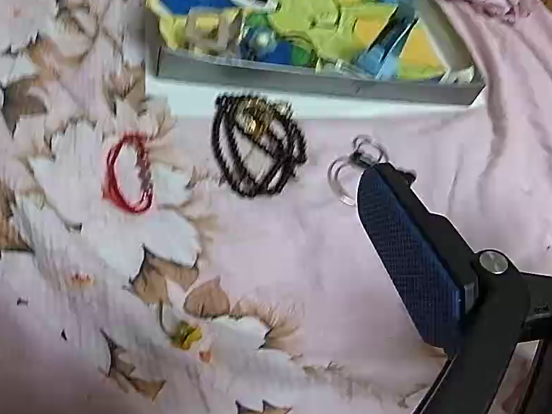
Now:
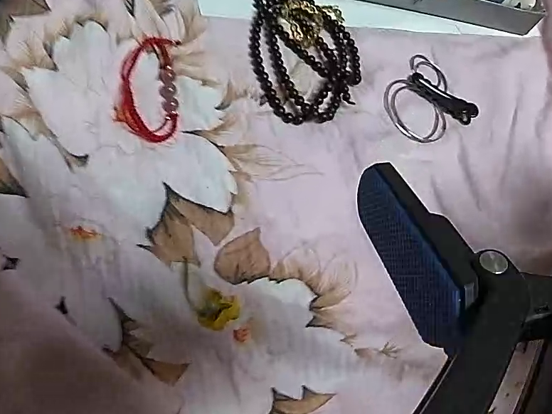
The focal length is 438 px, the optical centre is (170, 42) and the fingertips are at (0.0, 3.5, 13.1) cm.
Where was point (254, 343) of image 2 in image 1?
[216, 362]
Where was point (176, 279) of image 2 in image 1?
[153, 314]
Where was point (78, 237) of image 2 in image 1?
[75, 282]
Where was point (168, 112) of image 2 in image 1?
[144, 191]
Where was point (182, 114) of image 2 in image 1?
[156, 192]
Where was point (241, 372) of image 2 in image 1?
[208, 386]
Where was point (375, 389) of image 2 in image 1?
[328, 404]
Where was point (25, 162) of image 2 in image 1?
[33, 226]
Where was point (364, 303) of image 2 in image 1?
[312, 335]
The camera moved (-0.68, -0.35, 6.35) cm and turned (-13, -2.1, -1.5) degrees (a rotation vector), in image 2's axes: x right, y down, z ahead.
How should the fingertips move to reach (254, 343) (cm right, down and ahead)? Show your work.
In image 1: (216, 362)
Lens distortion: too large to triangulate
Estimated depth: about 14.4 cm
Right of the camera: about 3.4 cm
Down from the camera: about 12.2 cm
From the fingertips = (right, down, depth) - fingertips = (3.4, 12.2, 14.4) - (0.0, 3.5, 13.1) = (3.4, 8.7, 1.3) cm
Would closing now pinch that exact spot? no
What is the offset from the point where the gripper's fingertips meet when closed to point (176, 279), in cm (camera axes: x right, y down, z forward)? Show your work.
In image 1: (153, 314)
Lens distortion: too large to triangulate
Estimated depth: about 16.5 cm
Right of the camera: about 0.3 cm
Down from the camera: about 10.0 cm
From the fingertips = (right, down, depth) - fingertips = (0.3, 10.0, 16.5) - (0.0, 3.5, 13.1) = (0.3, 6.5, 3.4) cm
Would closing now pinch that exact spot? no
